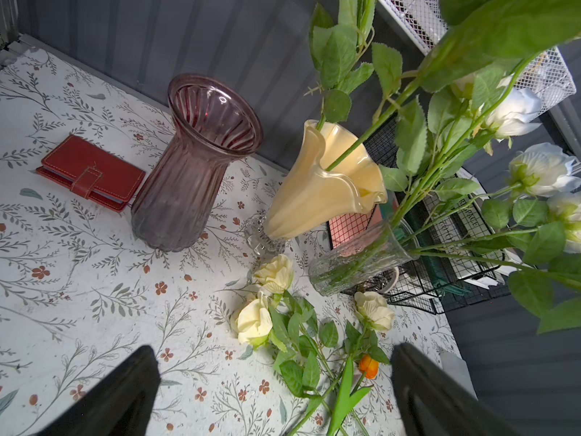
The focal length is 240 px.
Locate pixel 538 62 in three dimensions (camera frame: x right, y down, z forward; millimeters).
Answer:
(387, -229, 415)

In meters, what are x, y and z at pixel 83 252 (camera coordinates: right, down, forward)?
(-0.257, 0.040, 0.284)

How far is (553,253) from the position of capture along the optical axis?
28.8 cm

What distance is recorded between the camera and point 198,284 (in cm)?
35.4

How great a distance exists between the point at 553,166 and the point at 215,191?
1.488ft

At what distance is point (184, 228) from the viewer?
30.7 cm

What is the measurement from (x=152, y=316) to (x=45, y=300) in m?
0.11

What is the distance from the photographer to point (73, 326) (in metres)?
0.25

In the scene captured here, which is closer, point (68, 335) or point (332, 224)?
point (68, 335)

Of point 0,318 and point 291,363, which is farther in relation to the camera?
point 291,363

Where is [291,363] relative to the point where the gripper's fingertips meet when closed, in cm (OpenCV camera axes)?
(0.8, 14.9, 26.3)

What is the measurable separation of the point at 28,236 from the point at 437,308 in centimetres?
92.0

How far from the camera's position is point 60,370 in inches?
8.99

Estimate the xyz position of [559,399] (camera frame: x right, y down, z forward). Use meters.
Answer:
(0.602, 0.382, 0.597)

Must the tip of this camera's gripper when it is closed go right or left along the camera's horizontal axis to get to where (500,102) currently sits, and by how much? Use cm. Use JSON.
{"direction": "right", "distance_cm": 22.6}

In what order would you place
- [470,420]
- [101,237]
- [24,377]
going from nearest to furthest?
1. [470,420]
2. [24,377]
3. [101,237]

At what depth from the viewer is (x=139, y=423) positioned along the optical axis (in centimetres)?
7.9

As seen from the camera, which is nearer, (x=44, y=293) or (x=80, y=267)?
(x=44, y=293)

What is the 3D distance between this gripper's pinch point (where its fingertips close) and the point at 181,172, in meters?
0.21

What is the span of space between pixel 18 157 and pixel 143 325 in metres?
0.26

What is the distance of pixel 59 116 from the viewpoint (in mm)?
340

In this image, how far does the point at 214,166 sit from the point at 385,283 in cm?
52.6

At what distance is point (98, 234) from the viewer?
0.30 metres

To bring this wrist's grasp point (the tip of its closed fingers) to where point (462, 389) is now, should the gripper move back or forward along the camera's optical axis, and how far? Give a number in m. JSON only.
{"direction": "back", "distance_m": 0.020}

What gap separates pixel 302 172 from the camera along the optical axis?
13.02 inches

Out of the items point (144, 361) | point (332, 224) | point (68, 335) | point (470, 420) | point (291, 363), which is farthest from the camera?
point (332, 224)

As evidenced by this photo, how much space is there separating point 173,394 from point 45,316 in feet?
0.52
